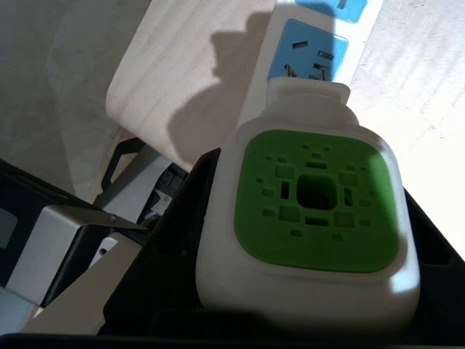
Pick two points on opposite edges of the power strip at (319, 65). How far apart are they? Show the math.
Actual span ≈ 5.1 cm
Opposite edges: (261, 46), (353, 76)
Span in the image = √((353 - 261)² + (76 - 46)²) = 97 px
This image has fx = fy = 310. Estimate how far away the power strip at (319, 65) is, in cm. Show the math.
Depth = focal length · actual span / span in the image = 310 · 5.1 / 97 = 16.3 cm
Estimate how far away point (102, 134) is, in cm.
108.5
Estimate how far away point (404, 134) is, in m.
0.19
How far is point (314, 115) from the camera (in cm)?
9.5
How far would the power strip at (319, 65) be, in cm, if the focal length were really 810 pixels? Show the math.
Depth = focal length · actual span / span in the image = 810 · 5.1 / 97 = 42.6 cm
